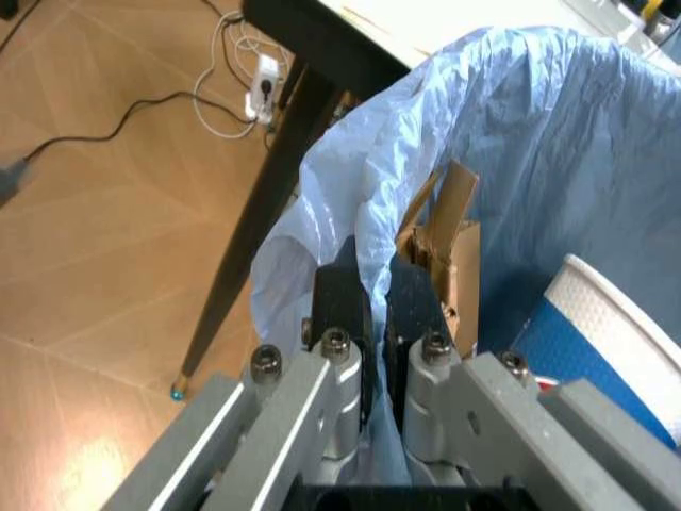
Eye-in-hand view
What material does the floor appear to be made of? Wood or a wood-look material.
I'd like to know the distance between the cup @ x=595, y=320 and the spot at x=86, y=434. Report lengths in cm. roughly 86.0cm
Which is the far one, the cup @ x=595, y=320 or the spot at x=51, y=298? the spot at x=51, y=298
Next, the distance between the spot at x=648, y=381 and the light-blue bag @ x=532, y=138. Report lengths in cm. roughly 9.7cm
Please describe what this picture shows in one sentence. A gripper holds the edge of a translucent blue plastic bag containing brown cardboard and a blue and white container, beside a dark table leg on a wooden floor with cables.
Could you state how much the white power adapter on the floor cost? The price of the adapter cannot be determined from the photo.
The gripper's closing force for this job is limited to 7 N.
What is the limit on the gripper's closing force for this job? The closing force is limited to 7 N.
